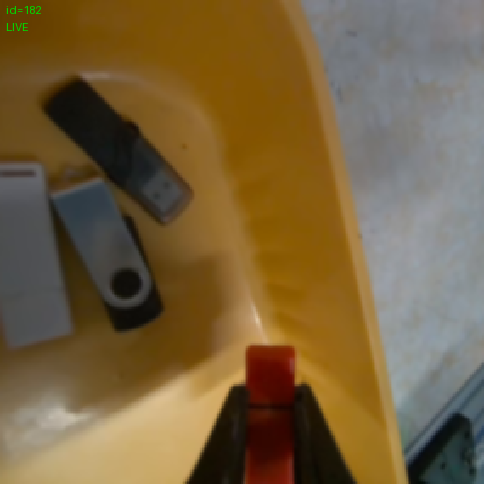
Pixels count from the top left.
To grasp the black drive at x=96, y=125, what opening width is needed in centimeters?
2.0 centimetres
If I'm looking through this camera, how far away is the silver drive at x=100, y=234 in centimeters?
9.7 centimetres
